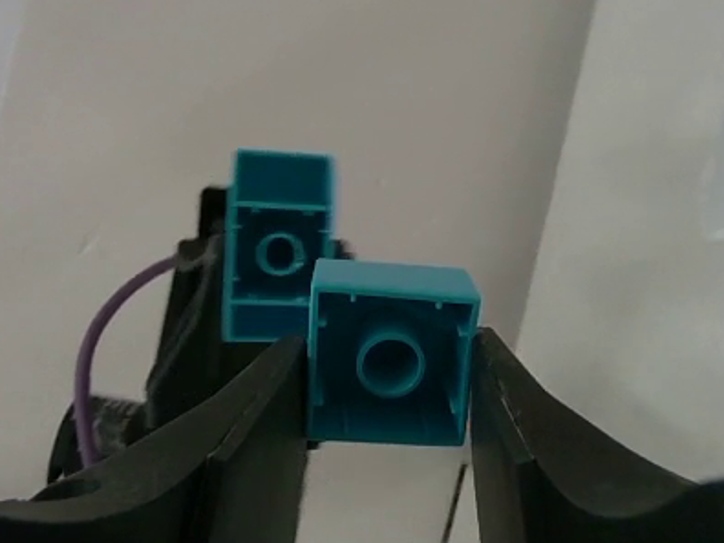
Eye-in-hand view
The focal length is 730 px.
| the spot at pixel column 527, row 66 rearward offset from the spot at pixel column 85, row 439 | 41 cm |
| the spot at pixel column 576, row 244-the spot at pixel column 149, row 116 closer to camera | the spot at pixel column 576, row 244 |
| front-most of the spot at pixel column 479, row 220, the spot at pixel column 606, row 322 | the spot at pixel column 606, row 322 |
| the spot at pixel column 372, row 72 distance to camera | 75 cm |
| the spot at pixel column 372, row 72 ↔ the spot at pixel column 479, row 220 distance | 19 cm |
